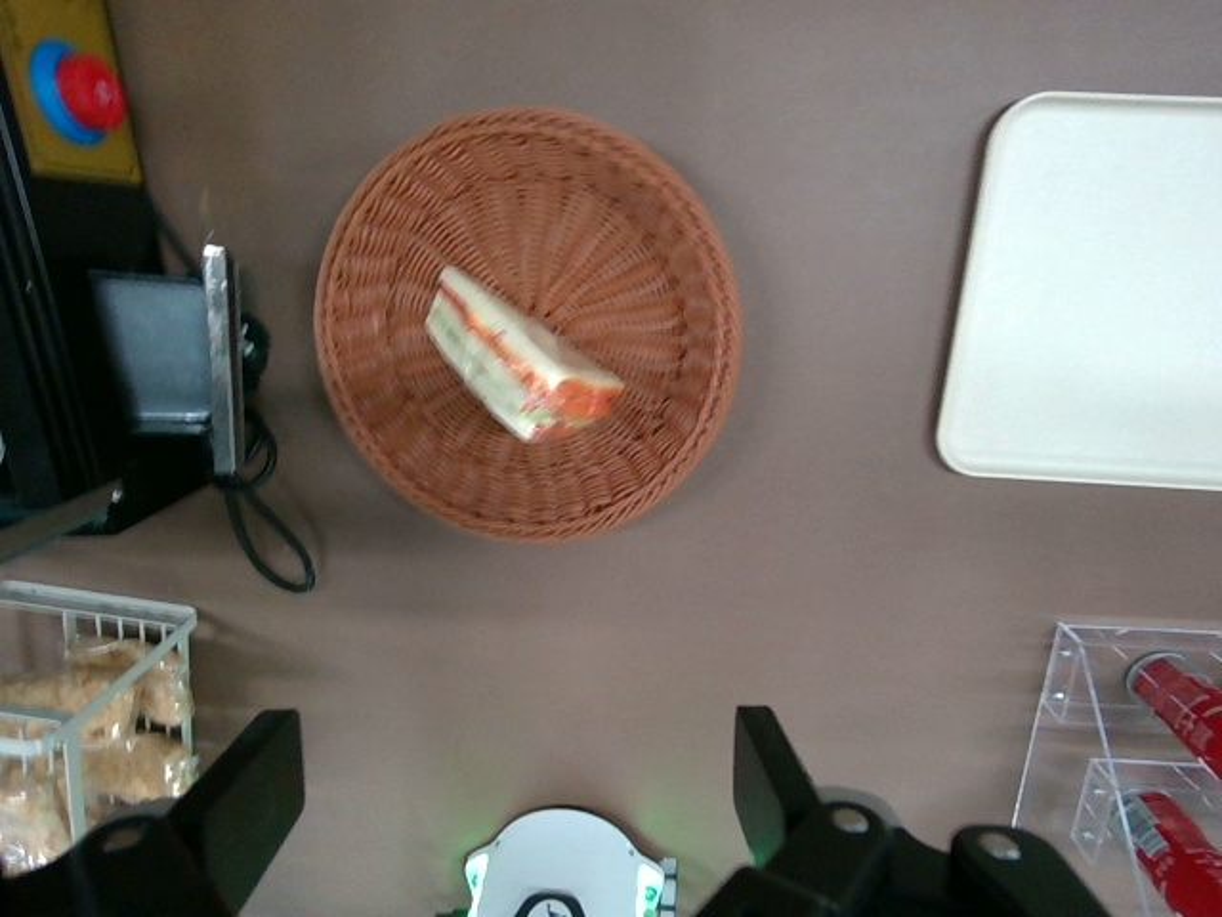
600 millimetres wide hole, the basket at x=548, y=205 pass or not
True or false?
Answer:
true
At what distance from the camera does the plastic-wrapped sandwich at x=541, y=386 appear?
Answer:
about 444 millimetres
